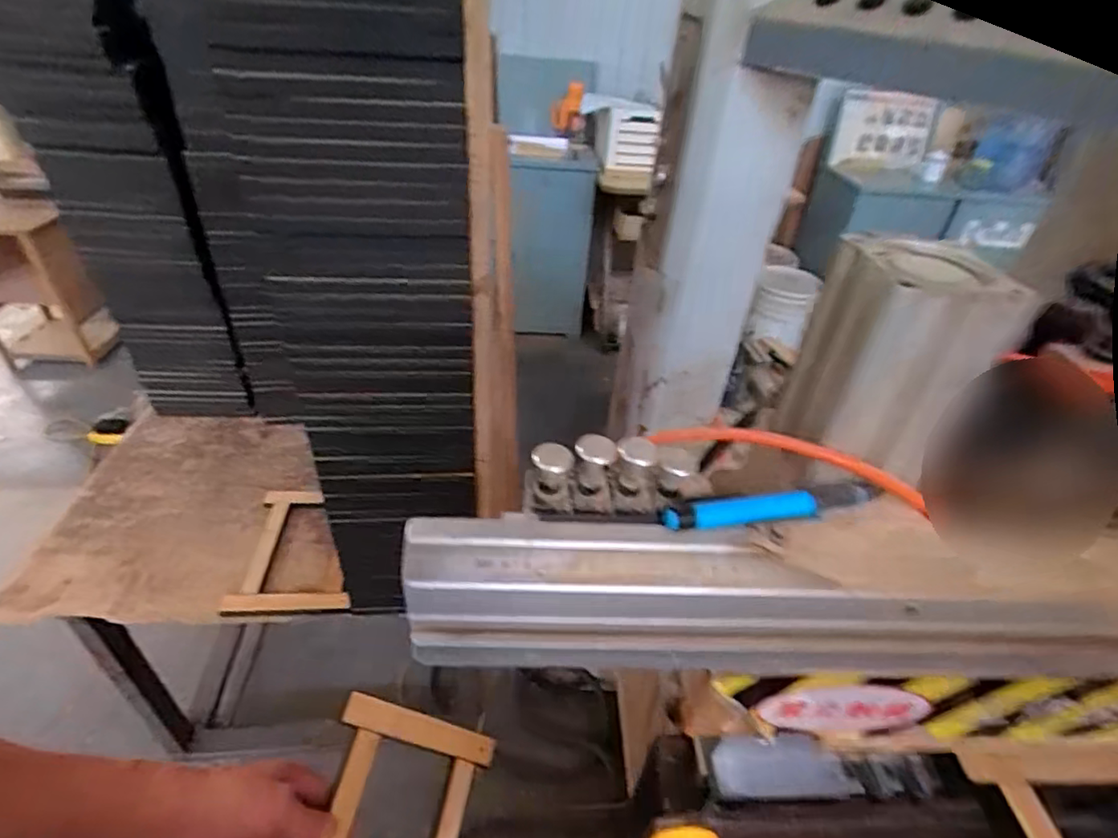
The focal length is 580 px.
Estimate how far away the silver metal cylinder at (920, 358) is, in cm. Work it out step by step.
Edges: (952, 243), (866, 461)
True size across the line of sight ≈ 12.2 cm
Size in the image = sqrt((952 - 866)^2 + (461 - 243)^2) = 234 px
Distance = focal length * true size / size in the image = 580 * 12.2 / 234 = 30.2 cm
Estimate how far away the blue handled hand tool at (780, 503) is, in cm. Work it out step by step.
Edges: (659, 521), (876, 494)
True size across the line of sight ≈ 11.3 cm
Size in the image = sqrt((876 - 659)^2 + (521 - 494)^2) = 219 px
Distance = focal length * true size / size in the image = 580 * 11.3 / 219 = 29.9 cm
